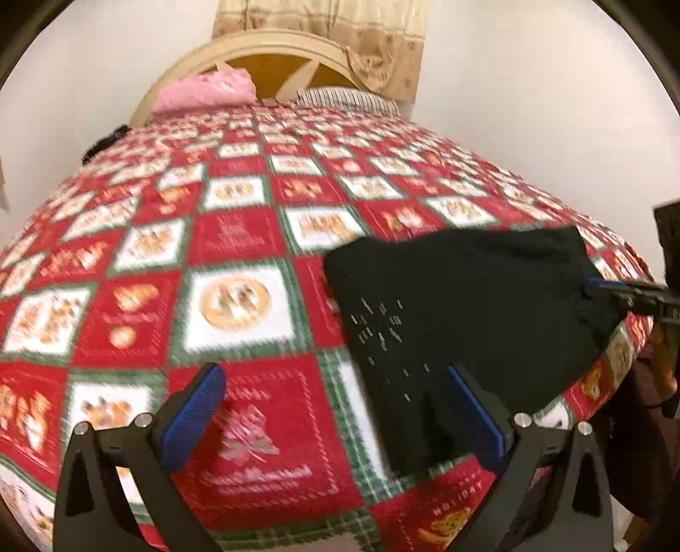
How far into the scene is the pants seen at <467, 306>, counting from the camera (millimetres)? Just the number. 163
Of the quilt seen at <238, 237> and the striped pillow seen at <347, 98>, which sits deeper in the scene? striped pillow
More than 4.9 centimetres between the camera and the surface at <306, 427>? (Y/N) Y
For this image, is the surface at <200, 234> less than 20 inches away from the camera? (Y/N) Y
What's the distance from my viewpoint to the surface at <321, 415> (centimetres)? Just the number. 12.7
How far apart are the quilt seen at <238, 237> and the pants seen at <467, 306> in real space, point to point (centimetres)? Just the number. 20.5
